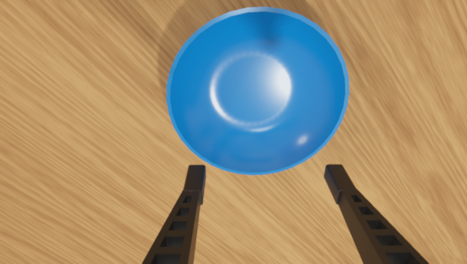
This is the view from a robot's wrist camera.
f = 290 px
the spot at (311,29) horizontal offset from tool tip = 1.5 in right
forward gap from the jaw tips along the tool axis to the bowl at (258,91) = 4.3 in
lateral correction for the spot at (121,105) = left
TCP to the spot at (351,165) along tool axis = 4.5 in
